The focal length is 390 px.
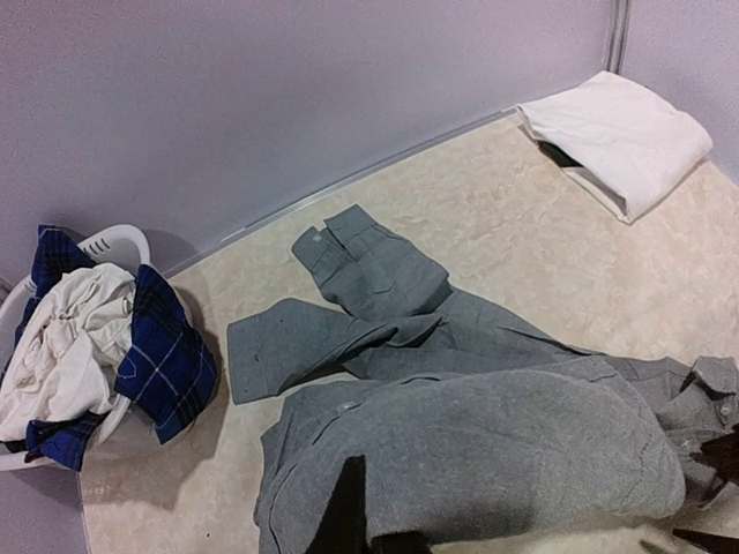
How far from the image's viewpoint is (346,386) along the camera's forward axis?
0.366m

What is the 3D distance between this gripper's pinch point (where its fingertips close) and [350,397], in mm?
269

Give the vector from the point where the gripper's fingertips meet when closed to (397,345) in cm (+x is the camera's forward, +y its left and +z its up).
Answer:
(31.8, -3.3, -2.6)

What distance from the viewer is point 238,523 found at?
0.350 meters

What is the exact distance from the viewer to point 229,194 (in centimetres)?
54.9

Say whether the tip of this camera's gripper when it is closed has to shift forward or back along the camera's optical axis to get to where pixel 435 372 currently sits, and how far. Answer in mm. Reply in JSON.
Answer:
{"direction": "forward", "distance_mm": 285}

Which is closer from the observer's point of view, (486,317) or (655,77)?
(486,317)

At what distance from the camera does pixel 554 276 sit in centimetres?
43.0

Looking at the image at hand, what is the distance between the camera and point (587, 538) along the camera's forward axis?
10.68 inches

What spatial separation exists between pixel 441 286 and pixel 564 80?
0.517 m

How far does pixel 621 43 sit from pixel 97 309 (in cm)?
96.6

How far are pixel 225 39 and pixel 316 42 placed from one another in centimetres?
11.4

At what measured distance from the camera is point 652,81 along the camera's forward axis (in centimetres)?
56.1

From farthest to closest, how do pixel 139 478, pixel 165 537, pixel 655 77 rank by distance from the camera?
pixel 655 77 > pixel 139 478 > pixel 165 537

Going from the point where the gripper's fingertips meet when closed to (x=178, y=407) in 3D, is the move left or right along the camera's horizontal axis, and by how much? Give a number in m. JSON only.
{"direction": "left", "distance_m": 0.188}

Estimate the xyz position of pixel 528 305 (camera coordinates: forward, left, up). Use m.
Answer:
(0.420, -0.183, -0.039)

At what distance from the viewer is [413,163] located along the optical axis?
1.910 feet

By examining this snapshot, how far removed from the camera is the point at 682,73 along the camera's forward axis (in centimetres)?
48.2

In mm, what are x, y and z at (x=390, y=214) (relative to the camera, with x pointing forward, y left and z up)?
(536, -33, 79)

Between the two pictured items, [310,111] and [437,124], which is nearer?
[310,111]

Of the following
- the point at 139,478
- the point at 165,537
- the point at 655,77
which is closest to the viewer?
the point at 165,537

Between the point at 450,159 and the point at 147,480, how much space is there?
24.28 inches

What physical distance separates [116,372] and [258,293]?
0.229m

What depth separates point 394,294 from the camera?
0.443m

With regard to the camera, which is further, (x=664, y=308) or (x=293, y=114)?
(x=293, y=114)

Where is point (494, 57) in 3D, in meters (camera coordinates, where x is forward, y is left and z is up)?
(0.539, -0.203, 0.340)

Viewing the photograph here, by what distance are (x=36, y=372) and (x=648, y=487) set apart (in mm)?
546
